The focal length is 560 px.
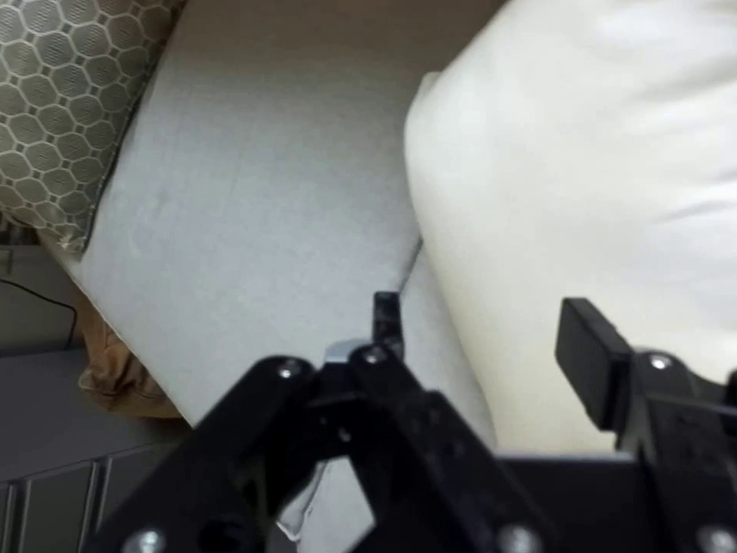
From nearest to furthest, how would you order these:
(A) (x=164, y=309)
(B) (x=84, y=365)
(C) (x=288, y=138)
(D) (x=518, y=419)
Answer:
1. (D) (x=518, y=419)
2. (C) (x=288, y=138)
3. (A) (x=164, y=309)
4. (B) (x=84, y=365)

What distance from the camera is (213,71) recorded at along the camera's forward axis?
0.76 m

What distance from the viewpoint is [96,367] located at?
1068 mm

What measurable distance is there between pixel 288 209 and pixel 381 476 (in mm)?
557

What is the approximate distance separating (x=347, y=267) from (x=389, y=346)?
449 mm

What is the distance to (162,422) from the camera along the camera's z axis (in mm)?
1414

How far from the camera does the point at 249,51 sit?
2.291ft

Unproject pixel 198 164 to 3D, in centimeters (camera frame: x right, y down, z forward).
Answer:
(-23.6, -15.5, 78.0)

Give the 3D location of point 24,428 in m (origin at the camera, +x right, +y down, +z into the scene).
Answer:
(-0.794, 0.351, 1.302)

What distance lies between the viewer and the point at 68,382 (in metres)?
1.50

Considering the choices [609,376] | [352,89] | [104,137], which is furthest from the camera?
[104,137]

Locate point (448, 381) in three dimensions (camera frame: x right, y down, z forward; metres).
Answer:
(0.069, 0.090, 0.484)

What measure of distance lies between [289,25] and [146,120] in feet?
1.18

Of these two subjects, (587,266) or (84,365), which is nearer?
(587,266)

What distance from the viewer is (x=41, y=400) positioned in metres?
1.41

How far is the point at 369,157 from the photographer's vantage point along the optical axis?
1.855 feet

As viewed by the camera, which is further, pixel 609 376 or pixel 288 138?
pixel 288 138

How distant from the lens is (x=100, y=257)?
1.00m

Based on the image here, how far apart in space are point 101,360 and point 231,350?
0.52m

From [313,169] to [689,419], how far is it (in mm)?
551

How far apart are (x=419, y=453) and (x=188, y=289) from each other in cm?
74.1

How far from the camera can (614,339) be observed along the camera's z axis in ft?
0.45
